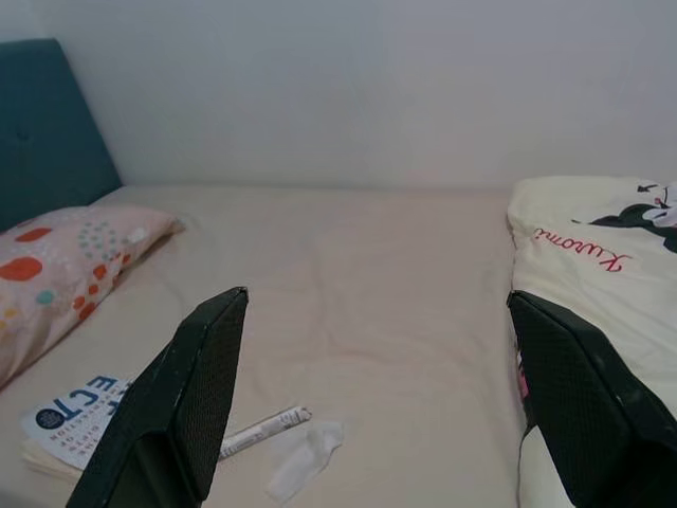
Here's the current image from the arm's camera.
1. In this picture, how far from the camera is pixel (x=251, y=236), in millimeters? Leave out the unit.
966
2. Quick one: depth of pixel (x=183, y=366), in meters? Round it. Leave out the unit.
0.08
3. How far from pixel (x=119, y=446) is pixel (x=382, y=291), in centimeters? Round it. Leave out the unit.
70
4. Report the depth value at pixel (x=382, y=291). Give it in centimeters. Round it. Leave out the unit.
76
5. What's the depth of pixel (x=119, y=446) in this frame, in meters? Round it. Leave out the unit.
0.06
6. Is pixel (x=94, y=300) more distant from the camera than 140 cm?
No.
